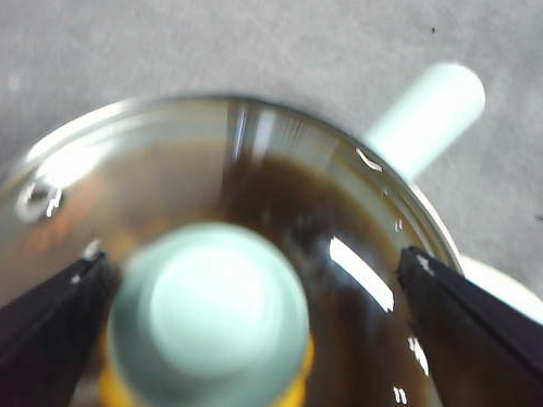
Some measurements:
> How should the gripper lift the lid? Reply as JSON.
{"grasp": "close the fingers around the sides of the knob", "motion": "lift slowly straight up", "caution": "keep the glass level and avoid knocking the rim"}
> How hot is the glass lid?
I can't tell the lid's temperature from a photo.
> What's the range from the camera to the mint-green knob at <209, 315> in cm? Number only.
10.9
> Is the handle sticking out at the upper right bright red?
No, that handle is a pale mint green.
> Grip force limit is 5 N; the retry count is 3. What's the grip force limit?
5 N
